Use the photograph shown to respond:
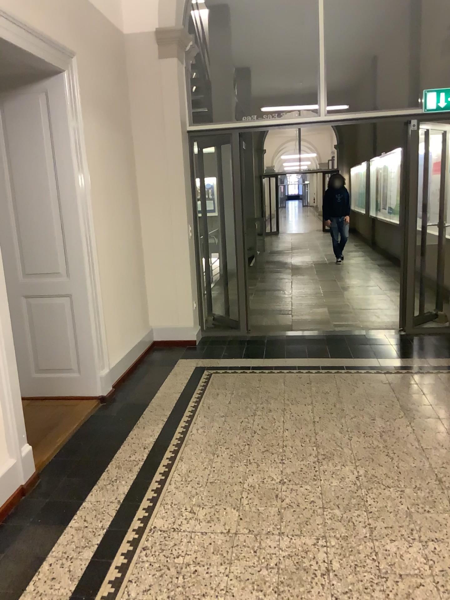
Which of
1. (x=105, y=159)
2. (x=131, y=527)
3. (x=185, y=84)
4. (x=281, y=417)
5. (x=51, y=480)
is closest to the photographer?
(x=131, y=527)

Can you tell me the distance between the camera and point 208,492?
257 cm

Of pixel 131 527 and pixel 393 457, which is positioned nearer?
pixel 131 527

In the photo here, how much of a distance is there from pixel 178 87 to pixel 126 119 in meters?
0.57

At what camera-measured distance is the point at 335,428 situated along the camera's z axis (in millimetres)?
3166

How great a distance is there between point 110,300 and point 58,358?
634 millimetres

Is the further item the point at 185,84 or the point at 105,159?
the point at 185,84

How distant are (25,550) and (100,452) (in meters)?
0.85

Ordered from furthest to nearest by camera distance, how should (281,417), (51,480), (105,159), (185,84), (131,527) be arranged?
(185,84) > (105,159) > (281,417) > (51,480) > (131,527)

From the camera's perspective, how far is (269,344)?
4883 millimetres

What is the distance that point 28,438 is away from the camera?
3.13 m

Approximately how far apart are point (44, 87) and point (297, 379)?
2.85m

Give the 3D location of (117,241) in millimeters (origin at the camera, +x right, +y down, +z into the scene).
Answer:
(-933, -454, 4352)

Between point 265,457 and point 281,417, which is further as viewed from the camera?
point 281,417

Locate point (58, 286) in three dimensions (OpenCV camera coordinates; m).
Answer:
(-1.21, -0.05, 3.64)

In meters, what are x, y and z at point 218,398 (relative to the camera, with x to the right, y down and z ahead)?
(-0.05, 0.79, 3.74)

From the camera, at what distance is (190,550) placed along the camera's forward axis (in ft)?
7.08

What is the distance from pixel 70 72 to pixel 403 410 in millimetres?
3201

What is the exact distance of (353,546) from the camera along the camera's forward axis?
83.8 inches

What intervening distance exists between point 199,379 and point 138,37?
315cm

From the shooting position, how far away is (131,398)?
3.80 m

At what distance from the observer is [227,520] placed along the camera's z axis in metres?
2.34

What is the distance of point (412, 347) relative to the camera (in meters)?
4.59
